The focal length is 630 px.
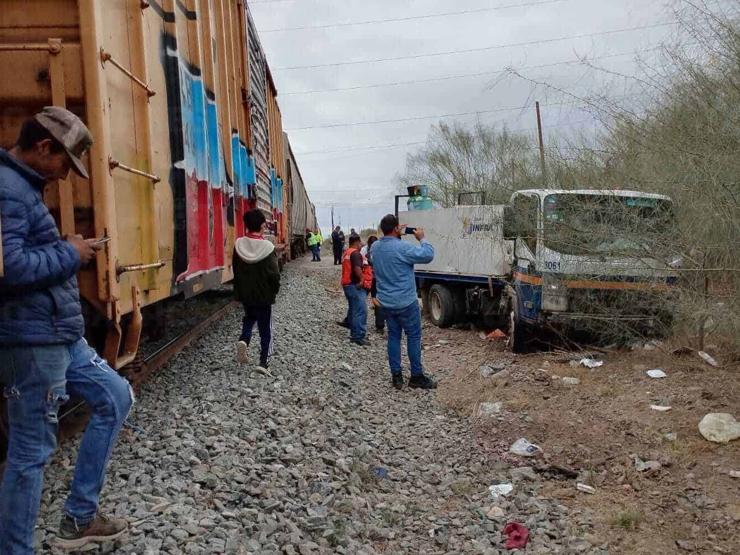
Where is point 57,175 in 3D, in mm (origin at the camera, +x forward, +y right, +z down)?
(2419, -1177, -386)

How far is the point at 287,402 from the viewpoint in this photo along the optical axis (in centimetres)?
545

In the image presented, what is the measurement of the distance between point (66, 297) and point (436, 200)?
68.2 ft

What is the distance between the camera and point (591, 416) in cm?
575

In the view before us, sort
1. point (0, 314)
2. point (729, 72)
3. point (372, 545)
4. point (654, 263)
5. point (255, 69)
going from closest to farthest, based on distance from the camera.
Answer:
point (0, 314) → point (372, 545) → point (729, 72) → point (654, 263) → point (255, 69)

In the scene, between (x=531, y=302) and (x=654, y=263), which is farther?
(x=531, y=302)

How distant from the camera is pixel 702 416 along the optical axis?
212 inches

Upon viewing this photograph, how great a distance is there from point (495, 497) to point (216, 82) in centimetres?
485

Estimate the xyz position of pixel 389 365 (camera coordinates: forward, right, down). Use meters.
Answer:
(7.50, 0.23, 1.04)

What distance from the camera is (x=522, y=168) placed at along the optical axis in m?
9.67

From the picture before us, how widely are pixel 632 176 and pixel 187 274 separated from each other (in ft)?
13.8

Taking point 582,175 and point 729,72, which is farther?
point 582,175

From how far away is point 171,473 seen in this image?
3.66 meters

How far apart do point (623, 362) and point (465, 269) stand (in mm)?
3290

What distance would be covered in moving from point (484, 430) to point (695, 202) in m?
2.61

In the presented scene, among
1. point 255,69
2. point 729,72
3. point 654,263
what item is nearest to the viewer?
point 729,72

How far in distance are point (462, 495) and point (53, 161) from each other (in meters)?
3.20

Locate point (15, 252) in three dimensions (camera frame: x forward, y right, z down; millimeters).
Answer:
(2216, -1220, -86)

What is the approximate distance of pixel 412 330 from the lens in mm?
6755

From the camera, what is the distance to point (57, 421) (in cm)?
245

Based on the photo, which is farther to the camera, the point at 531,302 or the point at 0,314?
the point at 531,302

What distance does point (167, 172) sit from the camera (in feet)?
15.0

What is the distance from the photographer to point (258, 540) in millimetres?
3105
